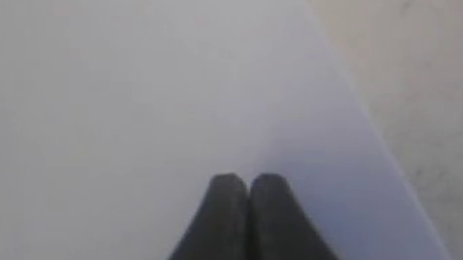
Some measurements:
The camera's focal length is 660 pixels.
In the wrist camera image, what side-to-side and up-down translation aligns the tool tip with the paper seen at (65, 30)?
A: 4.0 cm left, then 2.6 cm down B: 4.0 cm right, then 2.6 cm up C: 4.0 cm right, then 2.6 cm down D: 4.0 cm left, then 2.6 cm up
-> D
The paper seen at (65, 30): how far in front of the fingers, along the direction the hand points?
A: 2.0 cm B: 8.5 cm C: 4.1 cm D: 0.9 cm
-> C
